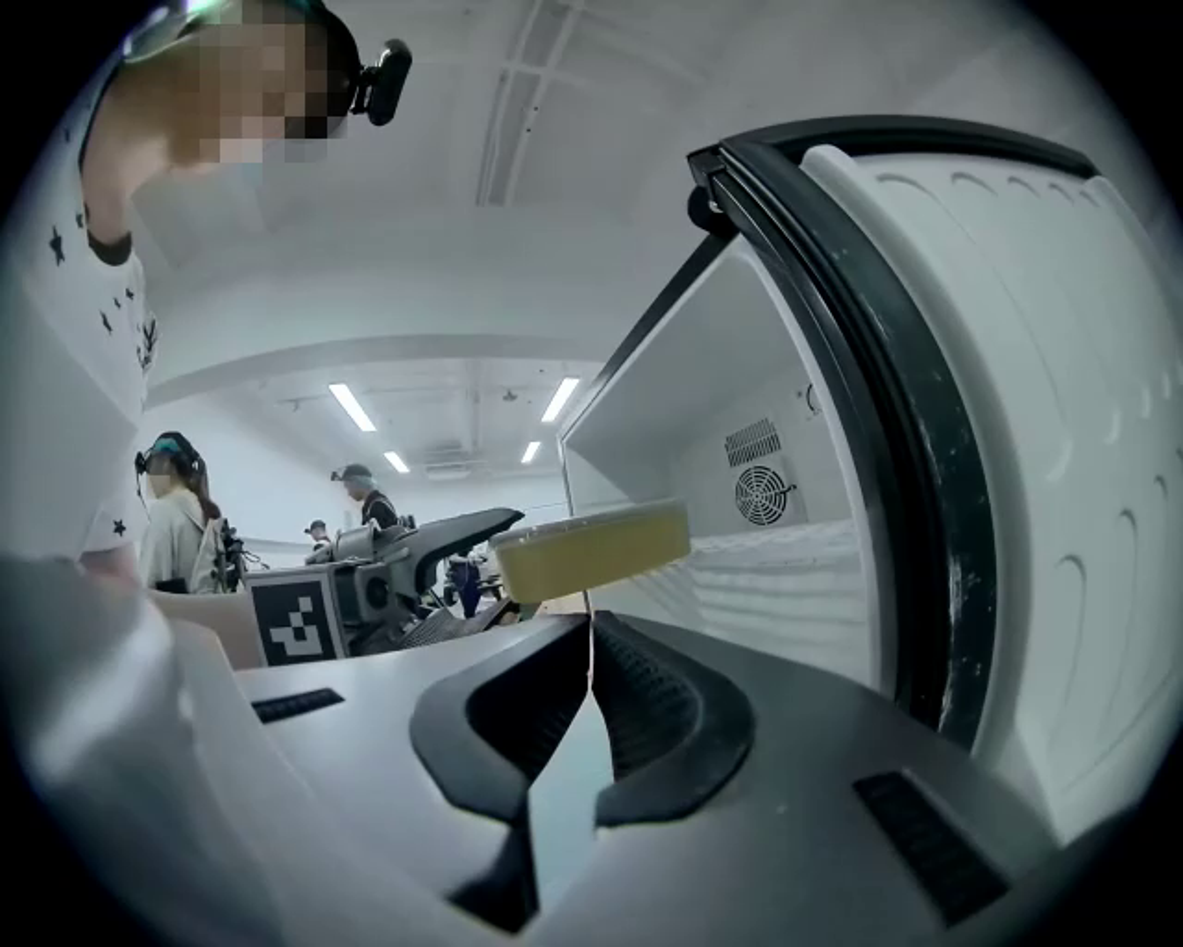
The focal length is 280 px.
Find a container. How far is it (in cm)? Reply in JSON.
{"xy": [592, 550], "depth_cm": 17.8}
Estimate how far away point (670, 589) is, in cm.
45.3
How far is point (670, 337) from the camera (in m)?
0.221
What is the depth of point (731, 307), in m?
0.187
